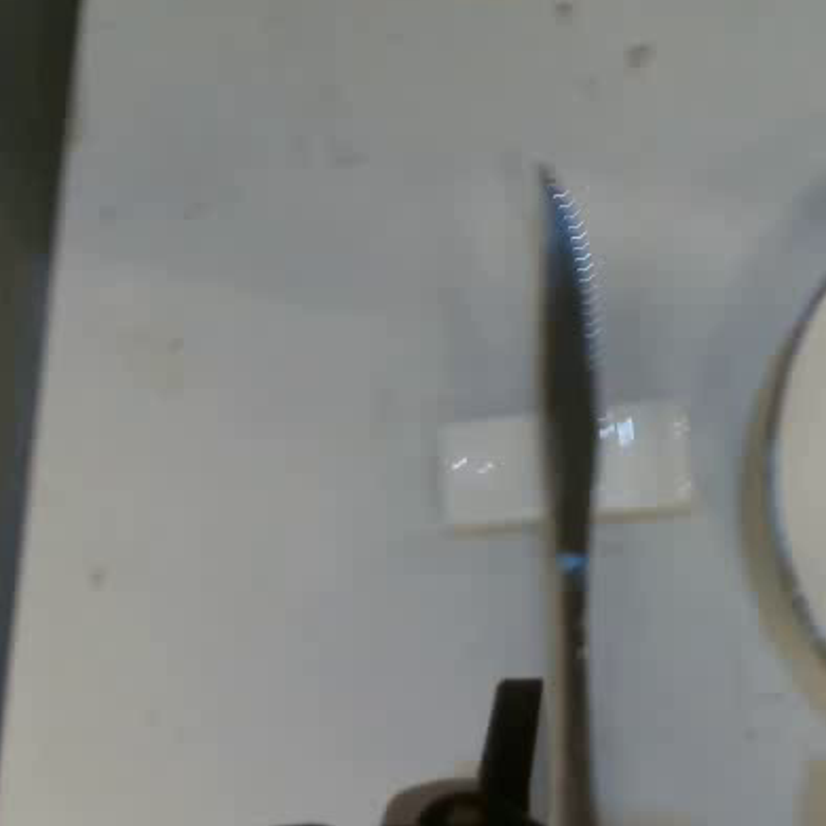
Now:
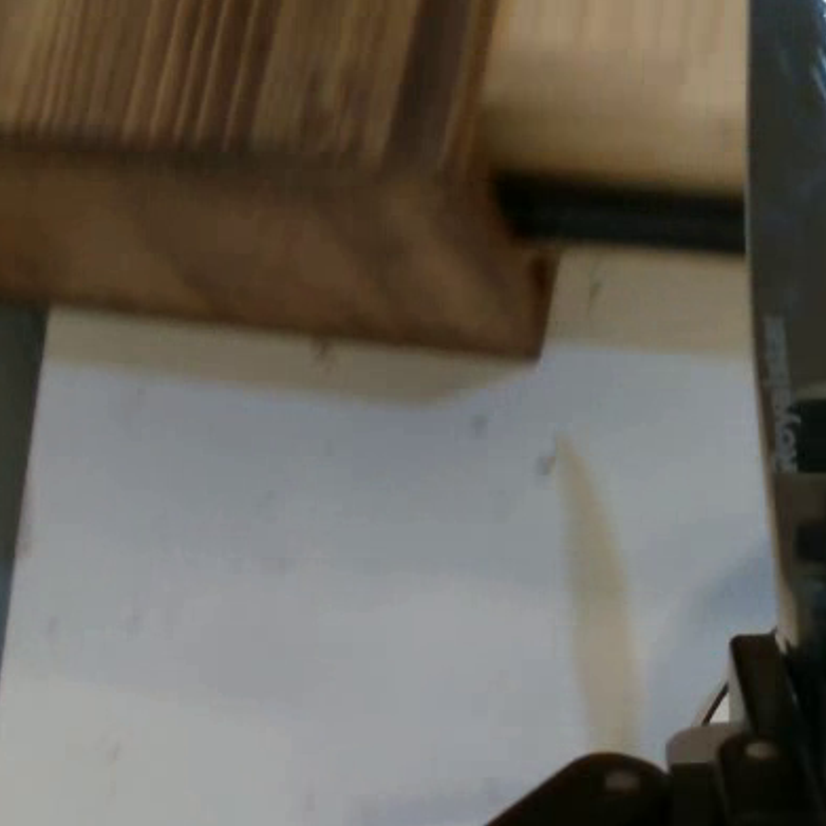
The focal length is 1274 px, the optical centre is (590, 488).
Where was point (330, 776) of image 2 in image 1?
[398, 378]
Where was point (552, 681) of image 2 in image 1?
[636, 287]
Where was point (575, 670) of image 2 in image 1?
[662, 277]
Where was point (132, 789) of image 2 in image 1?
[191, 383]
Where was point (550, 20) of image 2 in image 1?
out of view
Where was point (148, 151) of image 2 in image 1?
out of view
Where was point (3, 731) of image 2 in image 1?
[56, 322]
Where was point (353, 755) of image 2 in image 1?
[423, 357]
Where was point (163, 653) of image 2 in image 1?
[224, 247]
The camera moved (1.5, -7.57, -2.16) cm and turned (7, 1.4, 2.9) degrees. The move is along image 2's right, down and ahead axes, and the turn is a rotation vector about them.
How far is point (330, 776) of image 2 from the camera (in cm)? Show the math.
Match in image 1: (398, 378)
Lens distortion: small
Without the rotation = (398, 378) rotated by (-7, -1.4, -2.9) degrees = (365, 544)
Shift in y = 544 - 776 = -232 px
Pixels from centre = 544 - 488 = 56 px
Depth = (focal length * move down - pixels from centre * move ahead) / shift = (1274 * (-7.57) - 56 * (-2.16)) / (-232) = (-9644.18 - (-120.96)) / (-232) = -9523.22 / (-232) = 41.0 cm
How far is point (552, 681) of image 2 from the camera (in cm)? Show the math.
Match in image 1: (636, 287)
Lens distortion: small
Without the rotation = (636, 287) rotated by (-7, -1.4, -2.9) degrees = (598, 443)
Shift in y = 443 - 681 = -238 px
Pixels from centre = 443 - 488 = -45 px
Depth = (focal length * move down - pixels from centre * move ahead) / shift = (1274 * (-7.57) - (-45) * (-2.16)) / (-238) = (-9644.18 - 97.2) / (-238) = -9741.38 / (-238) = 40.9 cm
